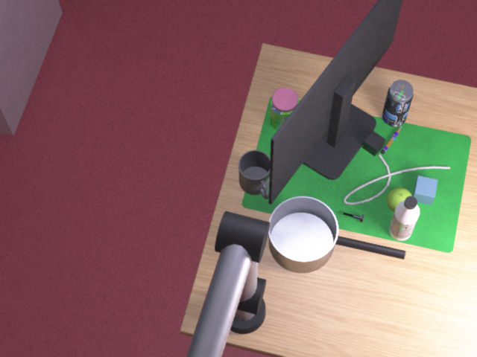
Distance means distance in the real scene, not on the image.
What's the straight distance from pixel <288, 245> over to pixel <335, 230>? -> 13 cm.
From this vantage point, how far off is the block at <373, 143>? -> 251 cm.
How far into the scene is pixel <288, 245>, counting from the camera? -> 244 cm.
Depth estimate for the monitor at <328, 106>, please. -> 234 cm.
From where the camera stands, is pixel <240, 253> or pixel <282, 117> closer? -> Pixel <240, 253>.
